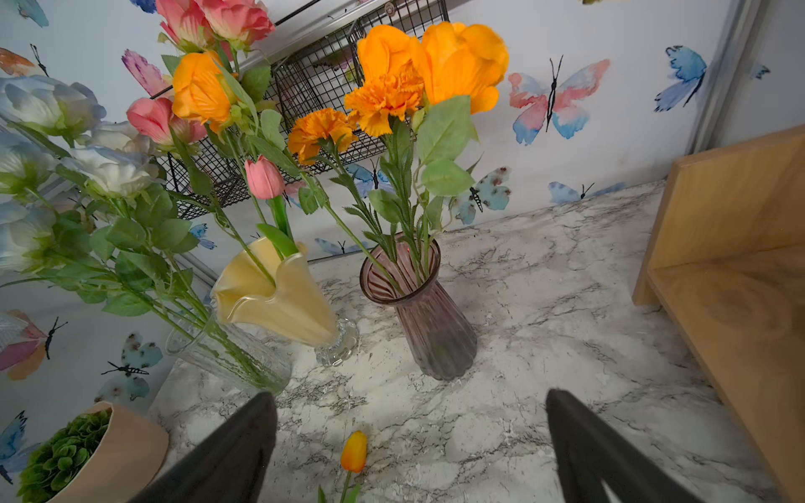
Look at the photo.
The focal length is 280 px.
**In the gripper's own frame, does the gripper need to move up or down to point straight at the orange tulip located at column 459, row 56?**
up

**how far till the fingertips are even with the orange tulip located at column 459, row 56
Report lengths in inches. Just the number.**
7.0

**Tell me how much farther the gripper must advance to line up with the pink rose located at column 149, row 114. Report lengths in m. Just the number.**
0.302

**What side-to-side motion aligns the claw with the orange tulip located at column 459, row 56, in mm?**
37 right

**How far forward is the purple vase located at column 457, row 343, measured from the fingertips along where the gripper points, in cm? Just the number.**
22.5

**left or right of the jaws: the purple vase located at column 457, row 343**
right

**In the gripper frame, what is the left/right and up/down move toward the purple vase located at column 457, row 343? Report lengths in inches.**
2.7 right, 7.3 down

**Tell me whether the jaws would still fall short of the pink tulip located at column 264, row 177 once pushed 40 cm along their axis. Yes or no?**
No.

